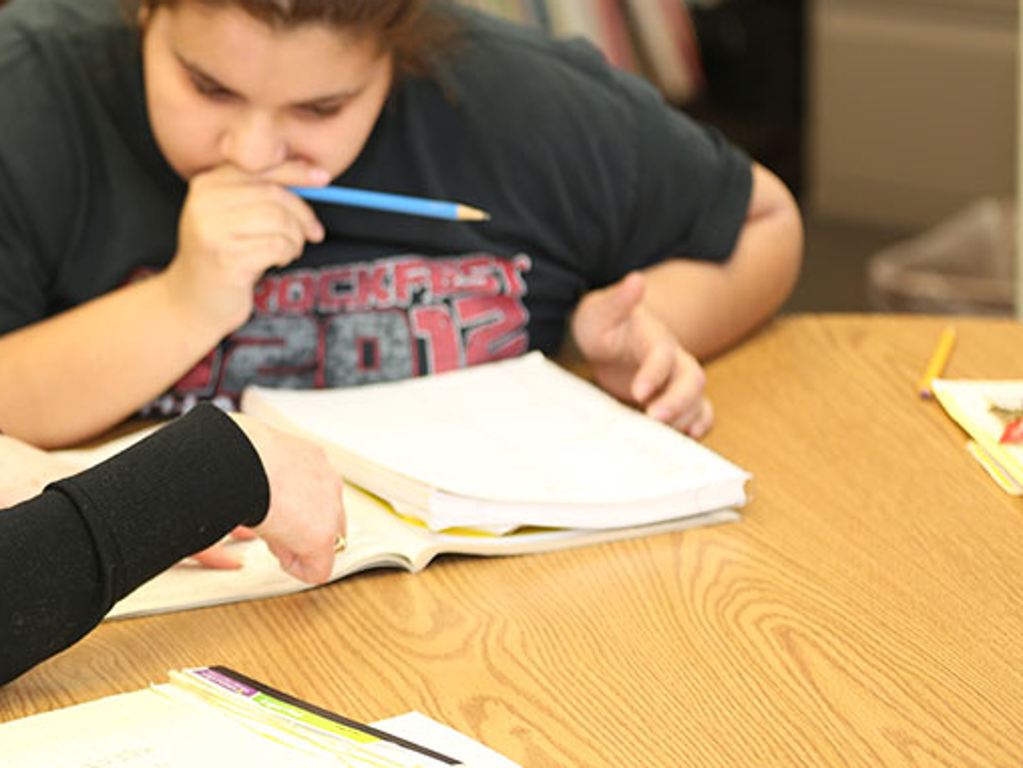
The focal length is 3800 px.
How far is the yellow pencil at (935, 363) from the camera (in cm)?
261.7
